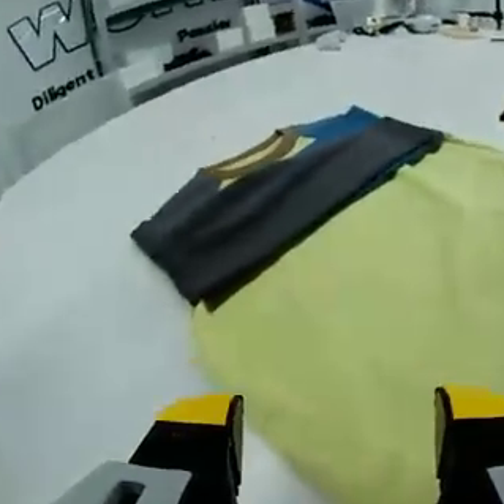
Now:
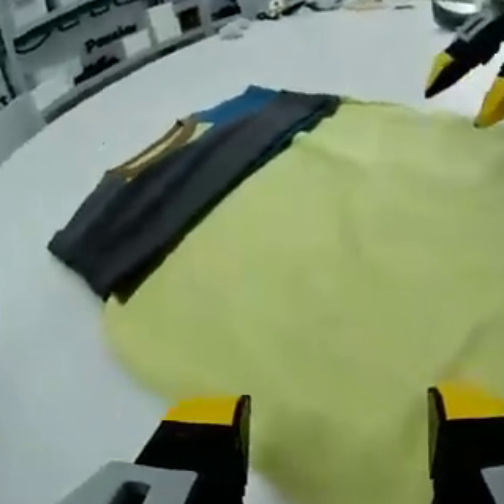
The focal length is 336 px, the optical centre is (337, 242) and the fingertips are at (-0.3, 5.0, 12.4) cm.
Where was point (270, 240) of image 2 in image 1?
[371, 274]
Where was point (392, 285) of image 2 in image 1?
[481, 334]
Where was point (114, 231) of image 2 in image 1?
[207, 235]
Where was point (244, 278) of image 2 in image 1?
[341, 309]
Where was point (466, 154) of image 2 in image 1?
out of view
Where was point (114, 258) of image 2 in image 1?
[206, 263]
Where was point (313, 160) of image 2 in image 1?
[416, 195]
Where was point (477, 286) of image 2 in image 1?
out of view
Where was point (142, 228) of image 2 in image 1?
[239, 237]
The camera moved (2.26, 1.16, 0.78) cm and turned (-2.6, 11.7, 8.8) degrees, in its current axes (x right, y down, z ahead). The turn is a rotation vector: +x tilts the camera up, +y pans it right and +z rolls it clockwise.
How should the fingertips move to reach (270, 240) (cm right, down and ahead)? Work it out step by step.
In image 1: (371, 274)
Lens distortion: small
With the camera's turn undone = (371, 274) rotated by (2.6, -11.7, -8.8) degrees = (306, 258)
Shift in x = 306 − 270 = 36 px
Pixels from centre = 306 − 337 = -31 px
Depth = (focal length × move right − pixels from centre × move ahead) ÷ shift = (336 × 2.26 − (-31) × 0.78) ÷ 36 = (759.36 − (-24.18)) ÷ 36 = 783.54 ÷ 36 = 21.8 cm
Right of the camera = (x − centre x) × depth ÷ focal length = (270 − 337) × 21.8 ÷ 336 = -4.3 cm
Down from the camera = (y − centre y) × depth ÷ focal length = (240 − 242) × 21.8 ÷ 336 = -0.1 cm
Offset = (right, down, depth) − fingertips = (-4.3, -0.1, 21.8) − (-0.3, 5.0, 12.4) = (-4.0, -5.1, 9.4) cm
Would closing now pinch that exact spot? no
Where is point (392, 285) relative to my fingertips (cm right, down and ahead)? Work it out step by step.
In image 1: (481, 334)
Lens distortion: too large to triangulate
Depth by eye ≈ 18.5 cm
Right of the camera = (x − centre x) × depth ÷ focal length = (392 − 337) × 18.5 ÷ 336 = 3.0 cm
Down from the camera = (y − centre y) × depth ÷ focal length = (285 − 242) × 18.5 ÷ 336 = 2.4 cm
Offset = (right, down, depth) − fingertips = (3.0, 2.4, 18.5) − (-0.3, 5.0, 12.4) = (3.3, -2.6, 6.1) cm
Would closing now pinch that exact spot? no
